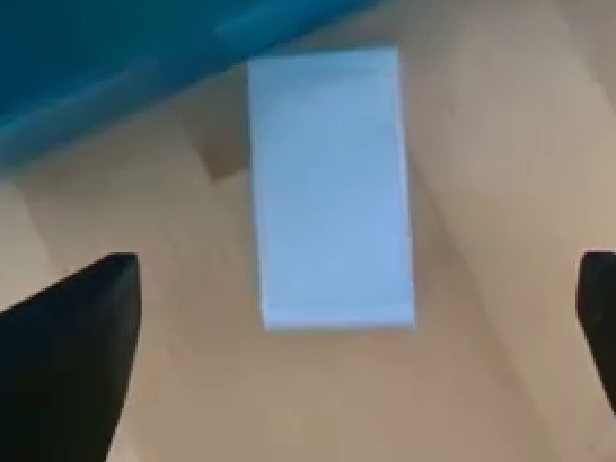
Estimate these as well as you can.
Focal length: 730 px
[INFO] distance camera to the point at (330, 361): 18.3 cm
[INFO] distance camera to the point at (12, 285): 18.7 cm
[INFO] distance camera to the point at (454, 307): 17.9 cm
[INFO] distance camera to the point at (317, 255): 17.0 cm
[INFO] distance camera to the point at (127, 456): 18.9 cm
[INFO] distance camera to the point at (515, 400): 18.0 cm
